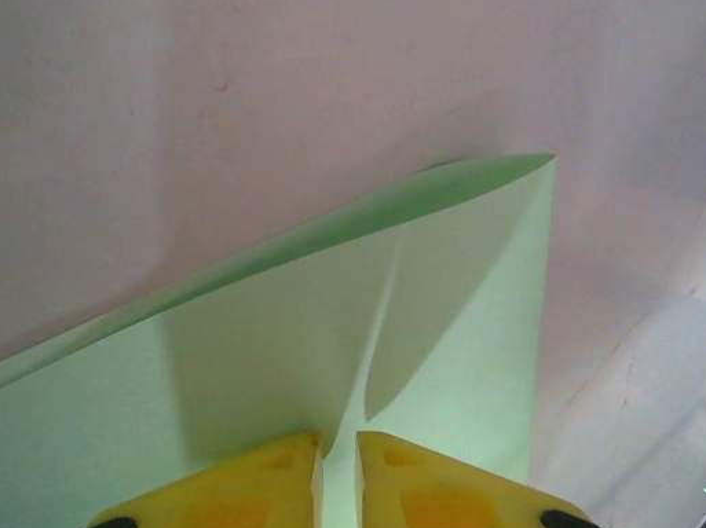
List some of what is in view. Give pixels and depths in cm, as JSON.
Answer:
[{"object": "sheet", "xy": [439, 286], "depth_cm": 9.8}]

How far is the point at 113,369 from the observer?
6.8cm

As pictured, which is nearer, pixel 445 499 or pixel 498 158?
pixel 445 499

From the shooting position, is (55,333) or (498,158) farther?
(498,158)

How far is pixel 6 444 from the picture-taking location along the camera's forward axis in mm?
63

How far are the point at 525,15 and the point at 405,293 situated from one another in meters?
0.052

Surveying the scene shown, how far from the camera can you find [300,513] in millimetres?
66

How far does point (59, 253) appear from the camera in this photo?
0.194 ft

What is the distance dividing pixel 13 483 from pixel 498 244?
85 millimetres

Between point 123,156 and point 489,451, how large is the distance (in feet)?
0.365

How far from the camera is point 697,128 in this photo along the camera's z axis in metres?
0.151

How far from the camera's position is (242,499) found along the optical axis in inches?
2.77

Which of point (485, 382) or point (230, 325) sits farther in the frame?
point (485, 382)

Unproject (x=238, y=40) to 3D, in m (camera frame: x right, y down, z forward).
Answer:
(-0.014, -0.027, 0.063)

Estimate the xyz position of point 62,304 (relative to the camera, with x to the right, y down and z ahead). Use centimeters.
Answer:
(-3.4, 0.5, 6.1)

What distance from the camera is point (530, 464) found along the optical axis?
0.160 m

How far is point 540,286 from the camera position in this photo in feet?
0.388

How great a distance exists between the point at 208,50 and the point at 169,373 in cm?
4.2
